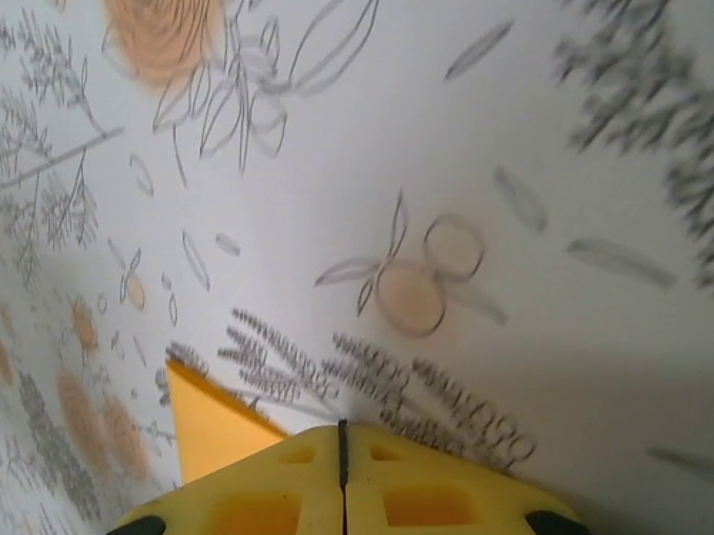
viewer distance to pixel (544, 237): 2.4 inches.
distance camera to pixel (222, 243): 4.2 inches.
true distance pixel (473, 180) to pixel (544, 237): 0.4 inches.
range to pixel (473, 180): 2.6 inches.
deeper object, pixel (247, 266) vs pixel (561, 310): Pixel (247, 266).
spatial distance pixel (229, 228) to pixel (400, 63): 2.0 inches.
